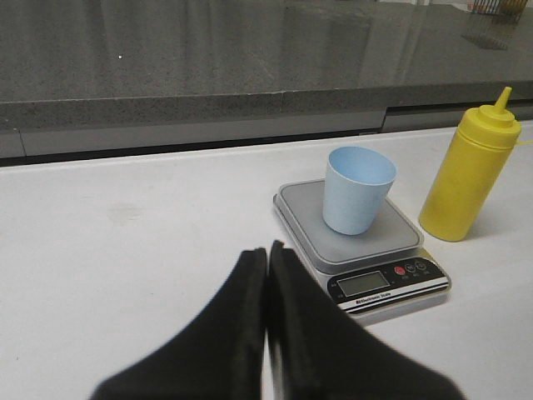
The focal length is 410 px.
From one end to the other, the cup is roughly 10.0 cm.
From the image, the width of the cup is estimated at 6.6 cm.
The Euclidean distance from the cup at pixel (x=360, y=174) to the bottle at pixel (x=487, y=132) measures 14.0 cm.
